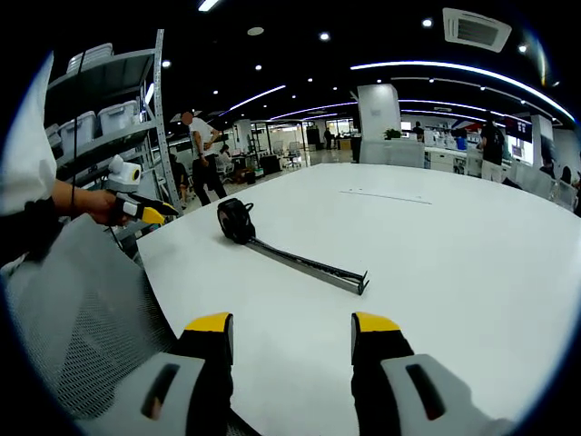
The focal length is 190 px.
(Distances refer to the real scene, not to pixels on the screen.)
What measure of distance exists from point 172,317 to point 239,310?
10.4cm

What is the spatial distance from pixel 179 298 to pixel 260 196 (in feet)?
1.642

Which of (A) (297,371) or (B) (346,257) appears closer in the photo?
(A) (297,371)

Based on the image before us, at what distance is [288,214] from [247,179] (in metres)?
4.410

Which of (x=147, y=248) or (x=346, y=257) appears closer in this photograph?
(x=346, y=257)

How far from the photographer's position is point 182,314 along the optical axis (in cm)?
21.0

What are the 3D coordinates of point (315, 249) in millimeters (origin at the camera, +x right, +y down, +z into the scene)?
(37, 43, 323)

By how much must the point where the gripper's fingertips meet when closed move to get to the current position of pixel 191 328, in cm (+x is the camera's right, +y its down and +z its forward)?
(-5.7, -0.8, -4.7)

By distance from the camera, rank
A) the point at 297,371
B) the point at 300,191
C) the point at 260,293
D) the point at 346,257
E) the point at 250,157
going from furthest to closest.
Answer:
the point at 250,157 → the point at 300,191 → the point at 346,257 → the point at 260,293 → the point at 297,371

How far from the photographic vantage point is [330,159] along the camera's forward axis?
16.347 ft

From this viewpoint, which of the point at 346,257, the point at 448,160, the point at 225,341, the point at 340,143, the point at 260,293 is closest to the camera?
the point at 225,341

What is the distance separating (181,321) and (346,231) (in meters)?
0.325

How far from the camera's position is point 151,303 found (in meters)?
0.244

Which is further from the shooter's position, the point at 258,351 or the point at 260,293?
the point at 260,293

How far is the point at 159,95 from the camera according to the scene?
0.707 m

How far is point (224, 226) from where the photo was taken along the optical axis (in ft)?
1.306

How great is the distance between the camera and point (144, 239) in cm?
48.7

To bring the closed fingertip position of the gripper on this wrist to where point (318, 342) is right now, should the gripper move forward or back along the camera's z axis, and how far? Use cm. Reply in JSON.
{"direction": "forward", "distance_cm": 3.9}

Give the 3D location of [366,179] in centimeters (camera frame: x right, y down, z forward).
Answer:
(29.9, -18.5, 73.4)

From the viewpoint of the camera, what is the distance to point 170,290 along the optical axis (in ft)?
0.848

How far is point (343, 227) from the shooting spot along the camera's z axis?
381mm

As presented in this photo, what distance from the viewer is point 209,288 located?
0.853ft

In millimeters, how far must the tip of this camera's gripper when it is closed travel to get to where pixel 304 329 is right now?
76

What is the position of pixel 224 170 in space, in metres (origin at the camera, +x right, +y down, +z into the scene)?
(-1.865, -1.460, 4.807)

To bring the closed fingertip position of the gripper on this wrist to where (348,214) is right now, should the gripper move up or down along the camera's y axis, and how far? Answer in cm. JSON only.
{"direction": "up", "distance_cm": 8.4}

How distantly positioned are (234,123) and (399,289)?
6505mm

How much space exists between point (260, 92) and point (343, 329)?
5761 mm
